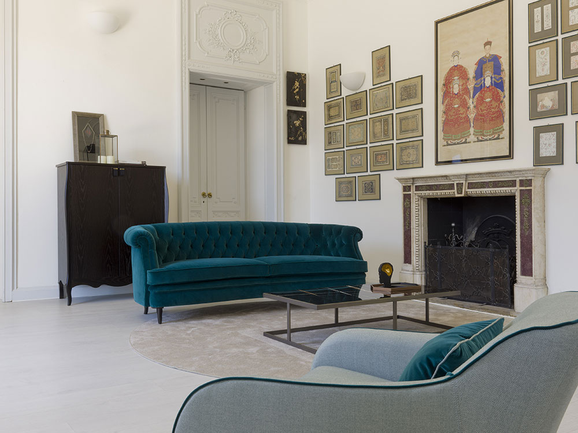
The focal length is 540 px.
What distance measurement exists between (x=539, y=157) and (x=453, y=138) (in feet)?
3.18

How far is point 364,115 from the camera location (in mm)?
6605

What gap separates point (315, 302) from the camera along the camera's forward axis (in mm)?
3326

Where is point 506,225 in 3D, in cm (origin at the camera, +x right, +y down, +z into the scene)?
(214, 9, 529)

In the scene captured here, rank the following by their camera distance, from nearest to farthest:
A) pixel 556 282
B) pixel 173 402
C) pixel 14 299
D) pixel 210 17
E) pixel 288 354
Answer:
pixel 173 402 < pixel 288 354 < pixel 556 282 < pixel 14 299 < pixel 210 17

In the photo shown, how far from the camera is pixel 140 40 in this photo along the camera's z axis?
6199 millimetres

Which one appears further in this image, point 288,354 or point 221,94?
point 221,94

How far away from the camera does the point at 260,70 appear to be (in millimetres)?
7082

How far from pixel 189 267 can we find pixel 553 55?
11.8 feet

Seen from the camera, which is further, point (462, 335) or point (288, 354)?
point (288, 354)

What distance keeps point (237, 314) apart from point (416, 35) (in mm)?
3620

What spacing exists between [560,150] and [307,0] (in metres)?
4.35

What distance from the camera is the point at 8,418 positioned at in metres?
2.35

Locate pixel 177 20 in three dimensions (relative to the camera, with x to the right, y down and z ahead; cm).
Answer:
(-133, -234, 643)

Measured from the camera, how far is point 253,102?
758 cm

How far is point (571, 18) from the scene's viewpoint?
4.52 m

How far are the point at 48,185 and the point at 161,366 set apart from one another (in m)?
3.31

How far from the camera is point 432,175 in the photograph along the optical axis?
5547mm

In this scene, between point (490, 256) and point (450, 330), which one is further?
point (490, 256)

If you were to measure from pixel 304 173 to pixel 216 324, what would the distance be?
3602mm

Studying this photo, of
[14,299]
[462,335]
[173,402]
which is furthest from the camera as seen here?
[14,299]

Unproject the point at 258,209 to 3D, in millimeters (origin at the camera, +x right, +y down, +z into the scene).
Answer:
(-424, -101, 7531)

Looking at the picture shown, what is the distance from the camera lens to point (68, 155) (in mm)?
5730
